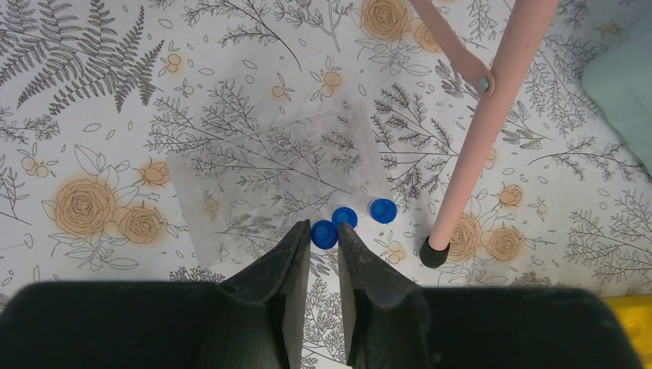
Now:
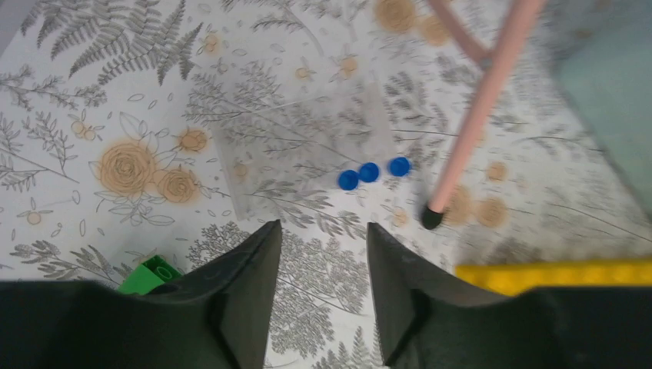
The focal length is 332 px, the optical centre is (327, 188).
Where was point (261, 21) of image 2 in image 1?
[230, 35]
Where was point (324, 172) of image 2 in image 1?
[306, 204]
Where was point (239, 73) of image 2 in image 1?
[206, 95]
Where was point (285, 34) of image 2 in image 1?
[258, 48]
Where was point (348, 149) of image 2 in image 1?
[334, 177]
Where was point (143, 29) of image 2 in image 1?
[97, 51]
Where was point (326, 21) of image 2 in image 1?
[304, 31]
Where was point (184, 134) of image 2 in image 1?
[147, 167]
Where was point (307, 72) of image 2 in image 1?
[283, 90]
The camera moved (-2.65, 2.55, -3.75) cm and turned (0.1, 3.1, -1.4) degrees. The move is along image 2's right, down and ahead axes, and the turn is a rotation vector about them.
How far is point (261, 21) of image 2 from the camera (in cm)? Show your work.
In image 1: (230, 35)
Lens distortion: small
Corrected for the turn = (230, 35) rotated by (-0.1, -3.1, 1.4) degrees = (214, 30)
Disparity in x = 214 - 261 = -47 px
Pixels from centre = 214 - 327 = -113 px
Depth = (focal length * move right - pixels from centre * move ahead) / disparity = (332 * (-2.65) - (-113) * (-3.75)) / (-47) = (-879.8 - 423.75) / (-47) = -1303.55 / (-47) = 27.7 cm
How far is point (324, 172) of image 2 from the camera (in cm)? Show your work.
In image 1: (306, 204)
Lens distortion: small
Corrected for the turn = (306, 204) rotated by (-0.1, -3.1, 1.4) degrees = (287, 204)
Disparity in x = 287 - 324 = -37 px
Pixels from centre = 287 - 327 = -40 px
Depth = (focal length * move right - pixels from centre * move ahead) / disparity = (332 * (-2.65) - (-40) * (-3.75)) / (-37) = (-879.8 - 150) / (-37) = -1029.8 / (-37) = 27.8 cm
